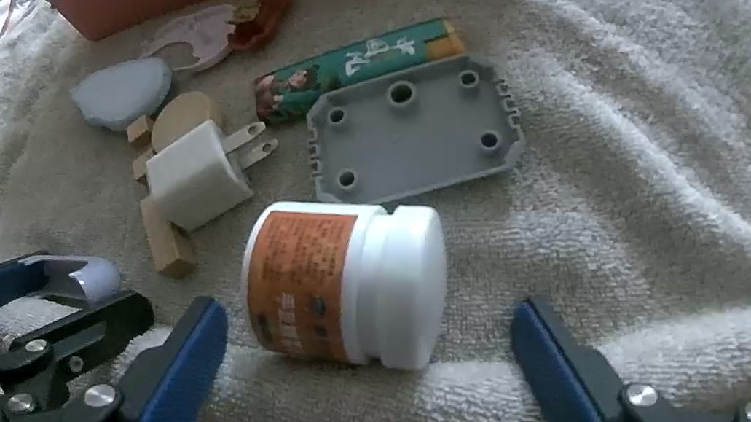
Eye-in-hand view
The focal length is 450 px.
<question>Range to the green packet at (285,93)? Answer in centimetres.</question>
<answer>15.7 centimetres.</answer>
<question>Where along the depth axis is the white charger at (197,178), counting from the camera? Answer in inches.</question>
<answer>5.4 inches or so.</answer>
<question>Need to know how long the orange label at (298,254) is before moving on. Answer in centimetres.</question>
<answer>Best guess, 3.5 centimetres.</answer>
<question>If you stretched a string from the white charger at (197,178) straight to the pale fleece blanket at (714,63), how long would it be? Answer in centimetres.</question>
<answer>Around 18.8 centimetres.</answer>
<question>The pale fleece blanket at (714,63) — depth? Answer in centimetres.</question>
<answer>About 12.3 centimetres.</answer>
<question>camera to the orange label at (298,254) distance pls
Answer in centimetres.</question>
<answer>The camera is 9.7 centimetres from the orange label at (298,254).</answer>
